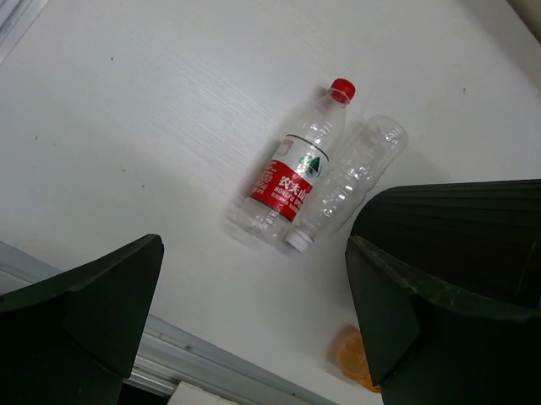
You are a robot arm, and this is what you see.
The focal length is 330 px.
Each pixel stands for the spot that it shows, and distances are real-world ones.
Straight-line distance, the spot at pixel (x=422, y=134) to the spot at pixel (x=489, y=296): 12.4 inches.
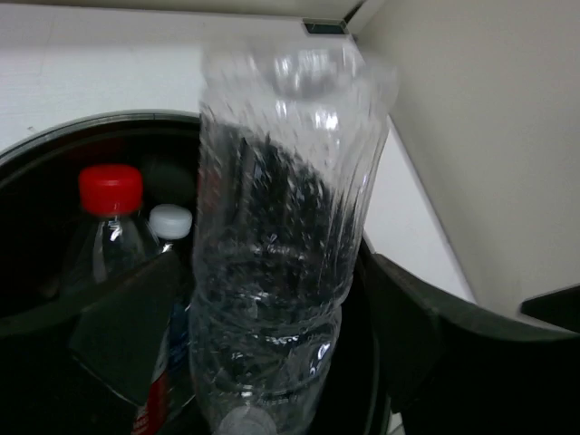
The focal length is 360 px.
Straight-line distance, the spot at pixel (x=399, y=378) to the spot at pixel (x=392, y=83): 29.7 inches.
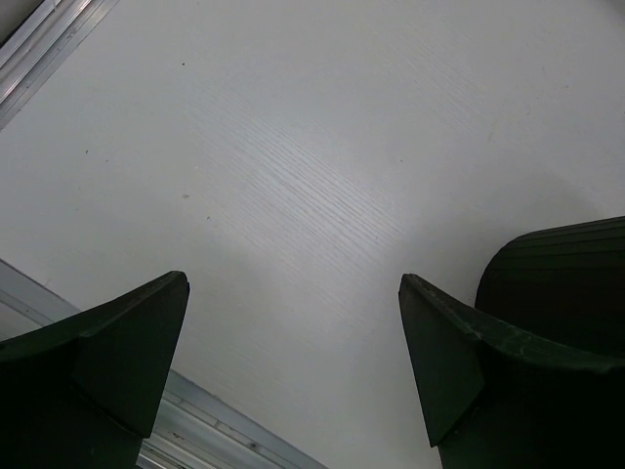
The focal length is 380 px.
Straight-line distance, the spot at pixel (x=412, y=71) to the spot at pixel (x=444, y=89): 1.6 inches.
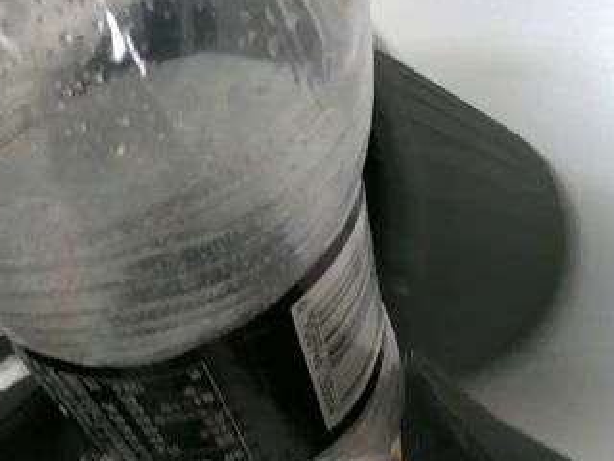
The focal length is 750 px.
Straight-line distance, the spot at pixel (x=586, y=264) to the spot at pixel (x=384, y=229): 10.8 inches.
